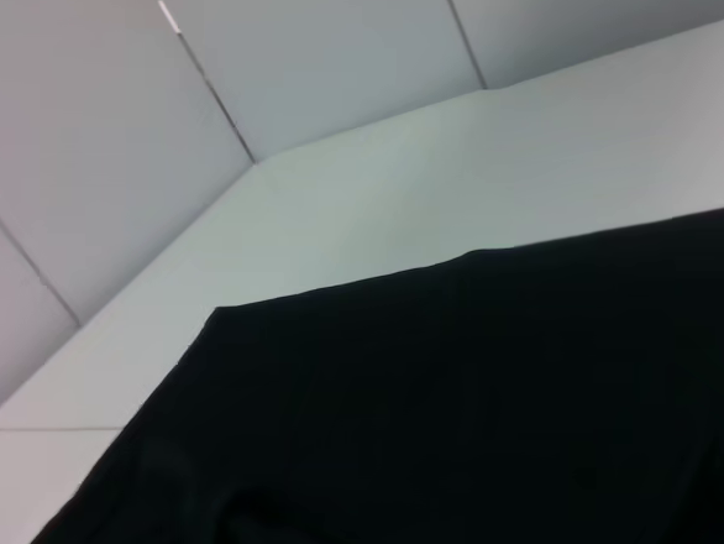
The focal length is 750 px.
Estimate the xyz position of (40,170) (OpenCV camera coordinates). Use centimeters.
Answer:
(-39.5, -12.5, 92.8)

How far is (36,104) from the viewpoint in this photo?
0.93 meters

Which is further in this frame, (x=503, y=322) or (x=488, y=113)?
(x=488, y=113)

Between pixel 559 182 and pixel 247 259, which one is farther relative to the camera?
pixel 247 259

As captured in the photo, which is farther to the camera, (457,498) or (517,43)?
(517,43)

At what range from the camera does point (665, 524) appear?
321mm

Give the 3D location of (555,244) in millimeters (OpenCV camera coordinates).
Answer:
(145, -21, 561)

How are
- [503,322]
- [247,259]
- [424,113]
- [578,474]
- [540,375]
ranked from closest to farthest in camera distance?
[578,474] < [540,375] < [503,322] < [247,259] < [424,113]

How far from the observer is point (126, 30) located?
3.379ft

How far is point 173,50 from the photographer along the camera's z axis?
1.09 m

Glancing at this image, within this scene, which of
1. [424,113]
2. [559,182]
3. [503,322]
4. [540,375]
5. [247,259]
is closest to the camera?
[540,375]

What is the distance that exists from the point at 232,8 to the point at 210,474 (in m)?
0.73

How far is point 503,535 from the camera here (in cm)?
35.7

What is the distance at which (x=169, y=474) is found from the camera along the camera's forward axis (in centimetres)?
54.1

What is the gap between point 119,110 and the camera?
1.02 m

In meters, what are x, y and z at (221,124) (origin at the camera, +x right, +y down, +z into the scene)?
(-0.215, -0.227, 1.150)

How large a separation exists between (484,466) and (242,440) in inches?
7.90

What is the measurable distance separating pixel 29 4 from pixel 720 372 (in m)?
0.89

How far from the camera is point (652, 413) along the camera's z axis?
15.01 inches

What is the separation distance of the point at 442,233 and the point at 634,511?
0.37 m

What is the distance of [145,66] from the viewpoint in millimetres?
1051

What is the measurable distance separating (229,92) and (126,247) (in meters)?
0.29

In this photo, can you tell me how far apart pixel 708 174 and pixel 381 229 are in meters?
0.30
